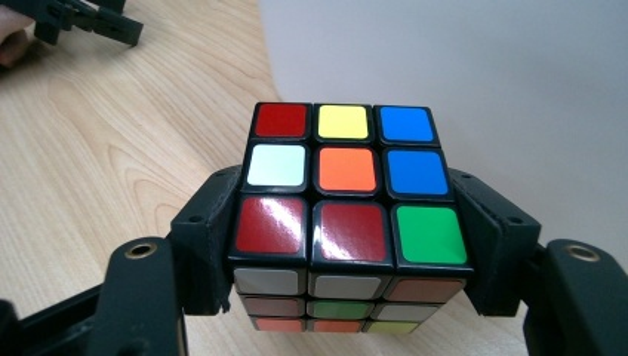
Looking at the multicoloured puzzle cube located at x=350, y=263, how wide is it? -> 0.057 metres.
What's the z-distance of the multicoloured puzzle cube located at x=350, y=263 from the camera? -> 0.074 metres.
